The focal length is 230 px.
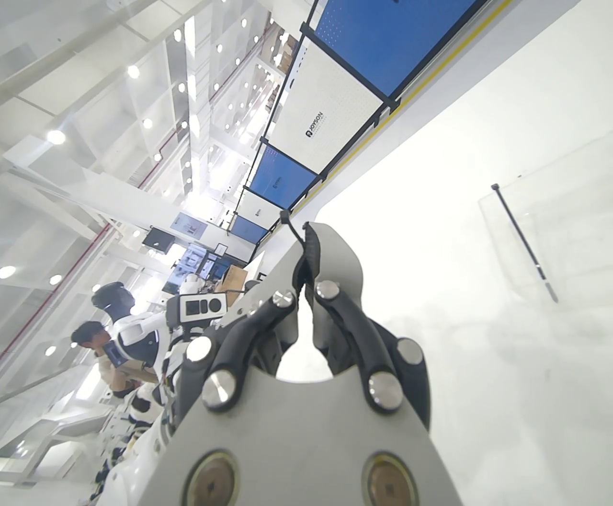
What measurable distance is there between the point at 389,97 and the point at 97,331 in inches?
131.31

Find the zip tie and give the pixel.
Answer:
[287, 216]

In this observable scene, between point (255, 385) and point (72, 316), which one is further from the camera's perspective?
point (72, 316)

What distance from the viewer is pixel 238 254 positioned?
4.776 meters

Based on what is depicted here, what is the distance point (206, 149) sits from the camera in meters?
5.963

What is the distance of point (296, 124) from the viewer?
260.3 cm

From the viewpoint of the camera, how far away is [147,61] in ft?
13.622

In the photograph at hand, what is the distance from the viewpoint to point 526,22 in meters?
1.157

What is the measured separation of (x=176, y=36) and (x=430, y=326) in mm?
6689

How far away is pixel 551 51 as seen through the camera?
0.244 metres

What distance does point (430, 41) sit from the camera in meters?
1.715

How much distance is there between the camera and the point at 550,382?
0.140 m

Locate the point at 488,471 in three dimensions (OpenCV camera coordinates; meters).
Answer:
(0.118, 0.156, 0.144)

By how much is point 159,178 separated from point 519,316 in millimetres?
6769

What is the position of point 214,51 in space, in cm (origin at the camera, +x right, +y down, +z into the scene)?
(-233.6, -453.7, 511.6)

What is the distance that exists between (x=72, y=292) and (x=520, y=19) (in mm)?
7627

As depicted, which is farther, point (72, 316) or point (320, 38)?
point (72, 316)

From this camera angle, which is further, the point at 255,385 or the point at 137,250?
the point at 137,250
